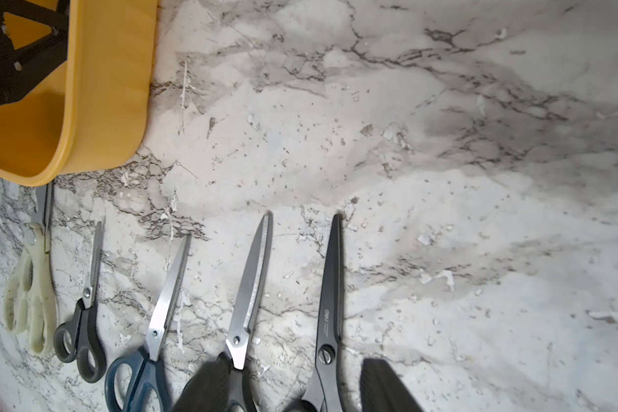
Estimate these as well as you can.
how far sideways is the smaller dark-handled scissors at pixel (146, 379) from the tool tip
10.7 cm to the left.
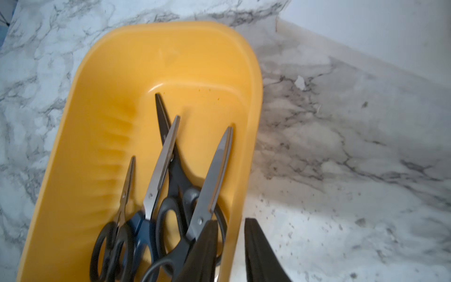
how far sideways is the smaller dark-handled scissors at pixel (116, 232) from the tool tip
10.7 cm to the left.
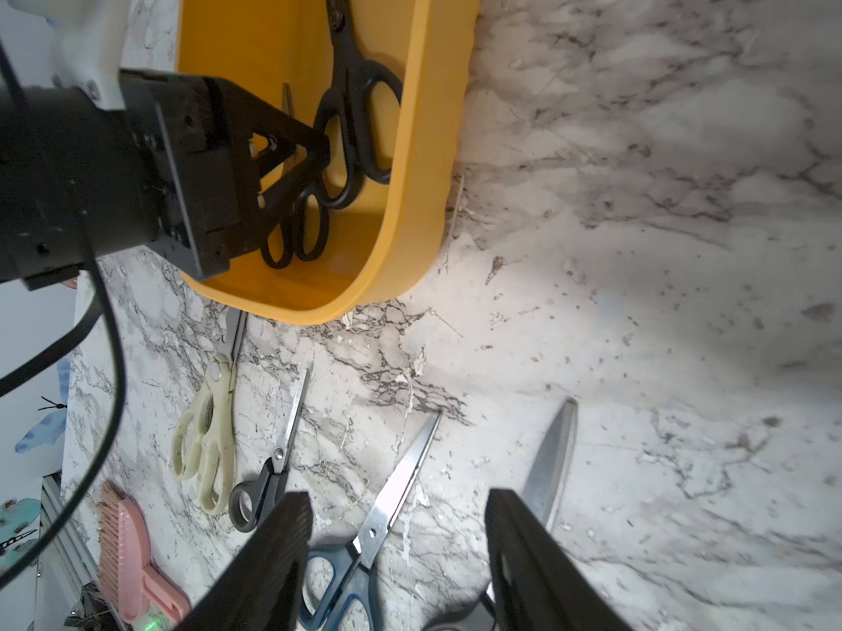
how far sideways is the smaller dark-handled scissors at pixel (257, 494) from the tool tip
9.5 cm to the left.
